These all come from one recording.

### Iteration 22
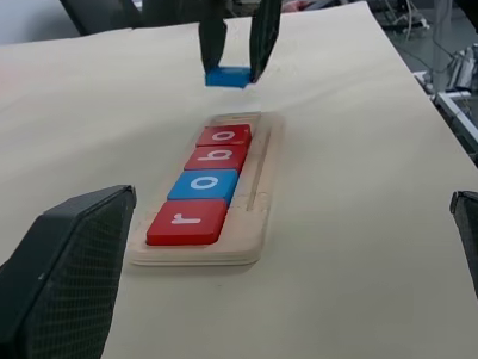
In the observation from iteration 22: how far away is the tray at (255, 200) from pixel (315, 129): 0.117 m.
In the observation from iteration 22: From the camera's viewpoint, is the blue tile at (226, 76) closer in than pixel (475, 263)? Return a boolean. False

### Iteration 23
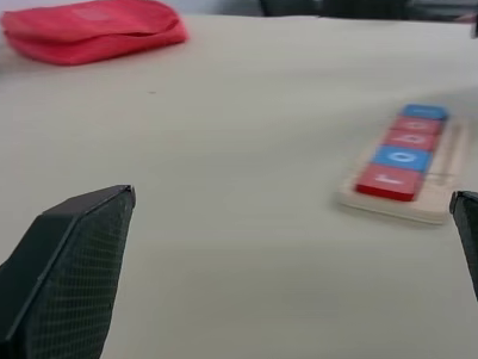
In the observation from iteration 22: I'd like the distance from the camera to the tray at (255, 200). 0.246 m.
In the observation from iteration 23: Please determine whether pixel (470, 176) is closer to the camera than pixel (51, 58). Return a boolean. True
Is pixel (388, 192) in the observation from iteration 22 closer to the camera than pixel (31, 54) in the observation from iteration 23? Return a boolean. True
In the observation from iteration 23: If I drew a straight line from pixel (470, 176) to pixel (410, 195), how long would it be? 0.068 m.
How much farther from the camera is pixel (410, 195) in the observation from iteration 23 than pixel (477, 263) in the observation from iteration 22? 0.158 m.
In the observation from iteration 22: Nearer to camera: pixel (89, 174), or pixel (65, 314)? Pixel (65, 314).
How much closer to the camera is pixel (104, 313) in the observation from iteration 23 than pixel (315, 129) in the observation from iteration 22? 0.257 m.
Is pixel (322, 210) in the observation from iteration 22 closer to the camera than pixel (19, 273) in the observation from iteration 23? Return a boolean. False
